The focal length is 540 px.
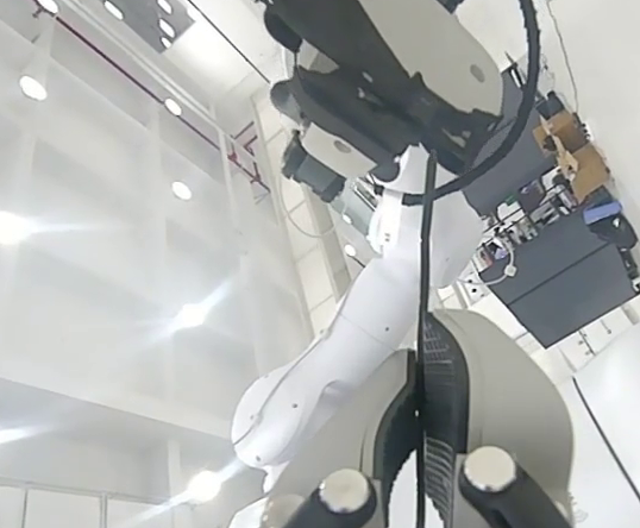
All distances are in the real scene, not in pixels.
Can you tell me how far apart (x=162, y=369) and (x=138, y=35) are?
15.522 feet

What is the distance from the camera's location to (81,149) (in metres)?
6.652

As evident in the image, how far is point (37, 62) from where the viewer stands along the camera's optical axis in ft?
22.751

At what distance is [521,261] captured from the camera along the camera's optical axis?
4635 mm

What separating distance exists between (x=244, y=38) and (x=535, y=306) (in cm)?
546.8

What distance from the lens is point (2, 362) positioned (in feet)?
14.885

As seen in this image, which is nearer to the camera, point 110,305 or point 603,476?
point 603,476

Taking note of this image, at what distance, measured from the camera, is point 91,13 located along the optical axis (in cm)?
778.7

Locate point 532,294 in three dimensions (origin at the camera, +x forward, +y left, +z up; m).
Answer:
(4.813, -2.060, -0.308)

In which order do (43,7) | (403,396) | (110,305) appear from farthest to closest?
1. (43,7)
2. (110,305)
3. (403,396)

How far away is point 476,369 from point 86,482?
531.7 cm

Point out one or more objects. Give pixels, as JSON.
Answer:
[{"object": "zip tie", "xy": [427, 265]}]

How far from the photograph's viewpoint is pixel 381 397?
0.349 ft

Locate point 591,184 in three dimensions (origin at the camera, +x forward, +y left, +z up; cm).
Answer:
(402.7, -219.4, 62.2)

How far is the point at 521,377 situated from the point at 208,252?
273.23 inches

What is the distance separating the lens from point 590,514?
0.968 feet

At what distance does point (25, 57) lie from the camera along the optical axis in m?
6.797

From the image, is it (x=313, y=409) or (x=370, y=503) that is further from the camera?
(x=313, y=409)
